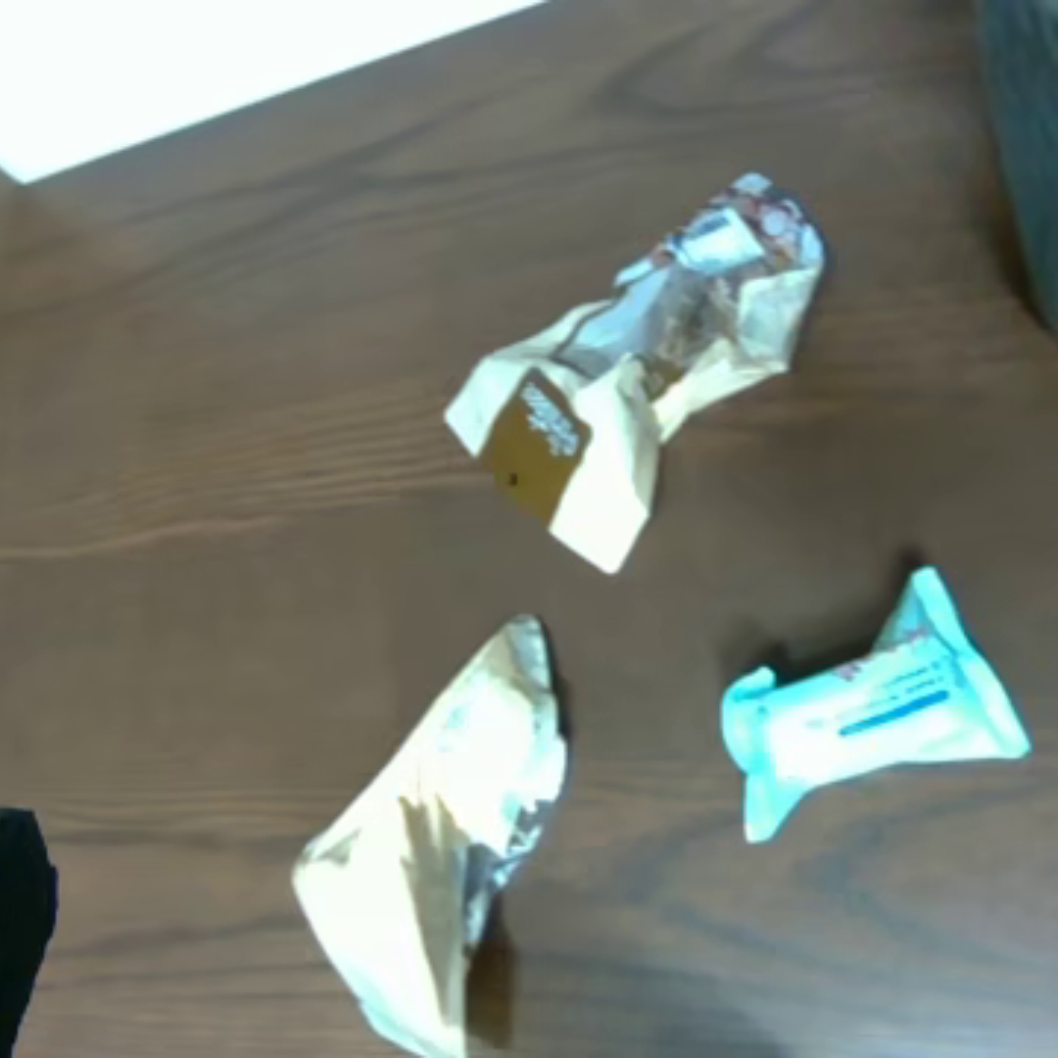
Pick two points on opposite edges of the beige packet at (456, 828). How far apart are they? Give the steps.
Physical size ~ 8.9 cm
Endpoints: (359, 793), (528, 855)
Apparent size = sqrt((528 - 359)**2 + (855 - 793)**2) = 180 px
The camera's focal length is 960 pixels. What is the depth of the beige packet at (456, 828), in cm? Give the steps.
Depth = focal length * physical size / apparent size = 960 * 8.9 / 180 = 47.5 cm
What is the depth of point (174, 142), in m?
0.749
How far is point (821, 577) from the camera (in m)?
0.466
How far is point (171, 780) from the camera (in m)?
0.572
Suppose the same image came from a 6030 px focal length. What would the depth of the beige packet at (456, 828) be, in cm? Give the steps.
Depth = focal length * physical size / apparent size = 6030 * 8.9 / 180 = 298.1 cm
